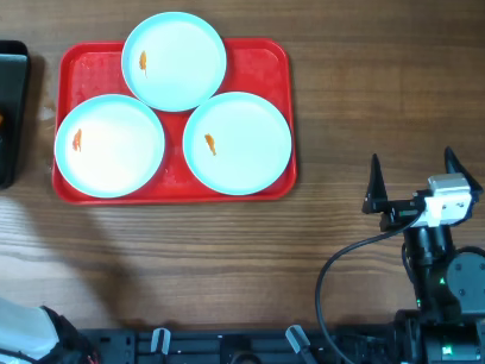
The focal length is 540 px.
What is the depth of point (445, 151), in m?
0.74
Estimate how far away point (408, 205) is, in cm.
68.6
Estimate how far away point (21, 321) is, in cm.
61.5
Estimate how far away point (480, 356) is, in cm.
62.7
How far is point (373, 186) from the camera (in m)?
0.71
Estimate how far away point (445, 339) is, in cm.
63.5
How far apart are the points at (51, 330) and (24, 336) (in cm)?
7.6
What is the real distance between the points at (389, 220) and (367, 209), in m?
0.03
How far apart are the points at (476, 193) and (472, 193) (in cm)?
0.5
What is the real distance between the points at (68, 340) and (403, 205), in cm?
46.5
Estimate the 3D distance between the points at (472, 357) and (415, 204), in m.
0.19
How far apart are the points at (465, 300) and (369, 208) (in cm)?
16.8
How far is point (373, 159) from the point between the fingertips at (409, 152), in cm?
5.4
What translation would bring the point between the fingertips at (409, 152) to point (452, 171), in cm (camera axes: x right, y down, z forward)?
5.7, 2.6, -0.5
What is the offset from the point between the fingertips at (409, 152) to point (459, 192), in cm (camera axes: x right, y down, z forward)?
5.5, 5.1, -3.1
